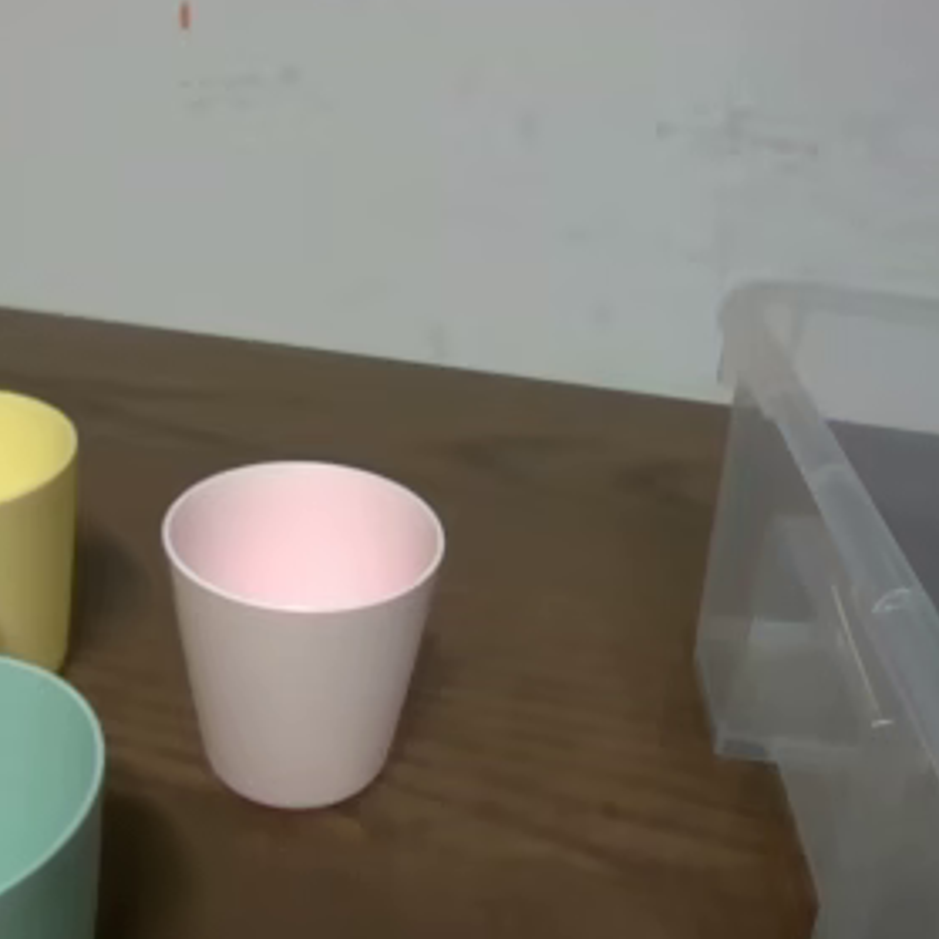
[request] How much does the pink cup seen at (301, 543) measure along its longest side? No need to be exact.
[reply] about 10 centimetres
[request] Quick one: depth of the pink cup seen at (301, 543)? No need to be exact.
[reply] about 34 centimetres
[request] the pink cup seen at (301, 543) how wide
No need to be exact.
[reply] about 7 centimetres
